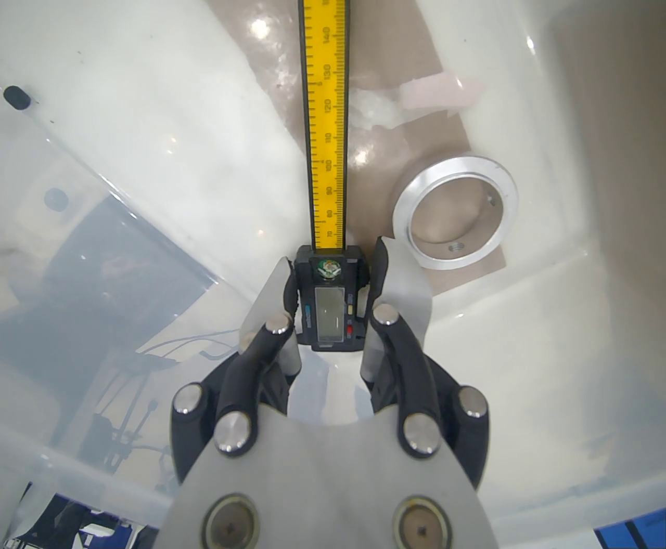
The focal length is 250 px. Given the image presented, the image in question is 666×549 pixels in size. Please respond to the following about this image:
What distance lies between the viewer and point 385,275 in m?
0.10

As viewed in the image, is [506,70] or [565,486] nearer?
[506,70]

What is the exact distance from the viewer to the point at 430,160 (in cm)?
10.0

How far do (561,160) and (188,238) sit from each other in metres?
0.17

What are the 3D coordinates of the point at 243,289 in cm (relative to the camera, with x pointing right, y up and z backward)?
(-5.0, -1.4, -14.2)

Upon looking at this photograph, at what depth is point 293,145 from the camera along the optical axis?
0.10 meters

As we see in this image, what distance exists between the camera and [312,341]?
0.13m

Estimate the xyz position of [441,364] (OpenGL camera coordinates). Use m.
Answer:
(0.078, -0.071, -0.174)

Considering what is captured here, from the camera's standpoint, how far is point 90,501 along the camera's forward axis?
0.205 feet

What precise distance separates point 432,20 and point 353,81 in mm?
31

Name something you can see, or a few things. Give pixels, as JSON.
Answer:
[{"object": "metal ring", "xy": [455, 177]}]

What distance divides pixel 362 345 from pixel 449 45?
0.13 metres

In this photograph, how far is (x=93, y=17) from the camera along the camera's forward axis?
0.07 m

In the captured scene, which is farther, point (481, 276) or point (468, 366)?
point (468, 366)

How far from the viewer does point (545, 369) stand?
17.9cm

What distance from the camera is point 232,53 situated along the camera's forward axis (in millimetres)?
82

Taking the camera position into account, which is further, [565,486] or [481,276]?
[565,486]

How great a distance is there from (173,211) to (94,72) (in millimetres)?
59
